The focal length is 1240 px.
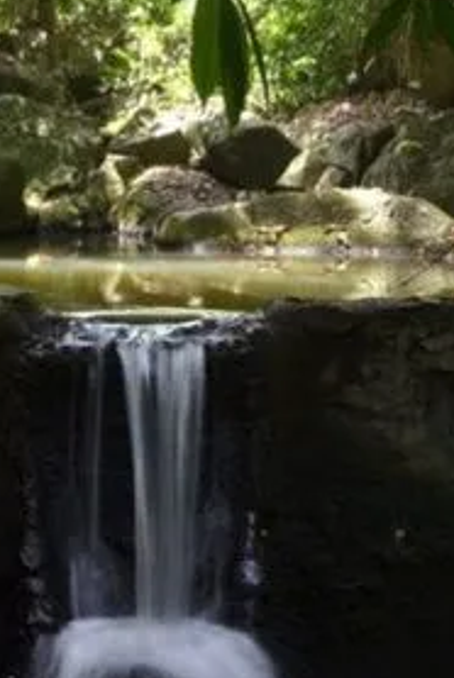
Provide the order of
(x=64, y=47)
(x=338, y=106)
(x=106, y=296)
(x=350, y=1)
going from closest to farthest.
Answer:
(x=106, y=296)
(x=350, y=1)
(x=338, y=106)
(x=64, y=47)

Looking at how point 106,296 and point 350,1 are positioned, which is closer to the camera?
point 106,296

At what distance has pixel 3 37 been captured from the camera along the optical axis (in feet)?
58.5

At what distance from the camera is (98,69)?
17783 millimetres

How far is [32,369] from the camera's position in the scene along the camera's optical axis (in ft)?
14.6

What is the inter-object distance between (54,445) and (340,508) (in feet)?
3.48

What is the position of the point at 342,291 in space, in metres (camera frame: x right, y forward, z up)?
(0.66, 7.18, 0.27)

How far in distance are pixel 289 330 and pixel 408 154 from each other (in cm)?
727

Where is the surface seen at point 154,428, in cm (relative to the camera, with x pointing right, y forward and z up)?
(-26, 455, -33)

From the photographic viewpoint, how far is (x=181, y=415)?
4.55m

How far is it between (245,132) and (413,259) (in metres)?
3.40

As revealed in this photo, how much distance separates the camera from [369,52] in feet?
4.91

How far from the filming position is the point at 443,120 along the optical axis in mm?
11740

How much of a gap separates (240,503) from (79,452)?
619 millimetres

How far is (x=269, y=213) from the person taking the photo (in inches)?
408

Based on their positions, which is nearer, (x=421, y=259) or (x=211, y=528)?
(x=211, y=528)

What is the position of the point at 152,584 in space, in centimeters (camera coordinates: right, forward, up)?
(-27, 450, -90)

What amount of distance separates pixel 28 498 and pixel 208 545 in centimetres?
68

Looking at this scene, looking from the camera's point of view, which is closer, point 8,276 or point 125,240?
point 8,276

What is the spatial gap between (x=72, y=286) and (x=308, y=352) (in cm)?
291

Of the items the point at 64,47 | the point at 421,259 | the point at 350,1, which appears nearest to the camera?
the point at 421,259

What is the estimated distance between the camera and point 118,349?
4518 mm

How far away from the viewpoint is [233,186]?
39.3ft
